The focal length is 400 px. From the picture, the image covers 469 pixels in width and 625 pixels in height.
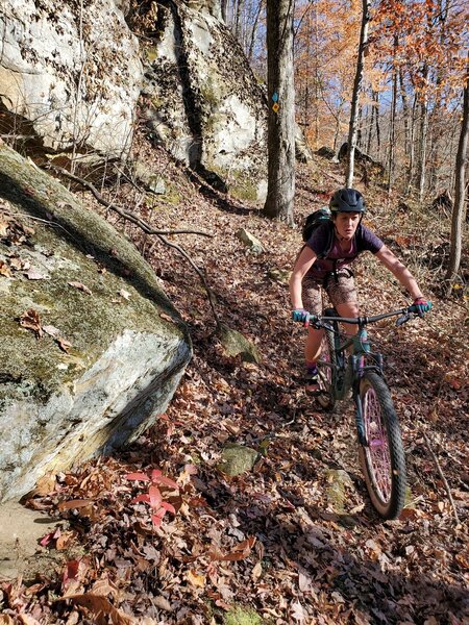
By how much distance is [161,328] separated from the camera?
356 centimetres

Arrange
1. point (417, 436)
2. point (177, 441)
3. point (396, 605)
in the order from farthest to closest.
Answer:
point (417, 436)
point (177, 441)
point (396, 605)

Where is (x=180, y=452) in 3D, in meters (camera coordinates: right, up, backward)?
(-0.49, -1.28, -3.67)

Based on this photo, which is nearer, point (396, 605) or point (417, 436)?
point (396, 605)

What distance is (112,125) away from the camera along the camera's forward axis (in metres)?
8.21

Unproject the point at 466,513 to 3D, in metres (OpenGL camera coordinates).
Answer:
(2.30, -1.99, -3.97)

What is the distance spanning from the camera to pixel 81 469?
120 inches

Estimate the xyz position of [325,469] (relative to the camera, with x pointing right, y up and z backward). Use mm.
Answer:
(947, -1629, -4164)

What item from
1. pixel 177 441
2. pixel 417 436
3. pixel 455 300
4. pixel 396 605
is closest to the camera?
pixel 396 605

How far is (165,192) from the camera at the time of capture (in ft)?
31.9

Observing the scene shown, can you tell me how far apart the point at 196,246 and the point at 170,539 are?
6.20 m

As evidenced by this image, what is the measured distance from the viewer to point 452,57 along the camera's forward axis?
10203mm

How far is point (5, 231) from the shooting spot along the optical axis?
11.0ft

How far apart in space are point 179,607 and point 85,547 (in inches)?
26.5

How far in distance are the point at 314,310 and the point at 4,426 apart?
3491 mm

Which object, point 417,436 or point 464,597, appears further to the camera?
point 417,436

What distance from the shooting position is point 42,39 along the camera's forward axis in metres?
6.90

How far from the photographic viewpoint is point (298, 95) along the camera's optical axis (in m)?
33.9

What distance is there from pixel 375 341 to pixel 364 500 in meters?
3.73

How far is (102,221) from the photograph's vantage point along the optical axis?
15.9 feet

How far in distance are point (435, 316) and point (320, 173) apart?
14728mm

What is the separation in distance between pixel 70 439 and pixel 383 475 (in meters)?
2.75

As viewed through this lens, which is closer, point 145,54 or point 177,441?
point 177,441
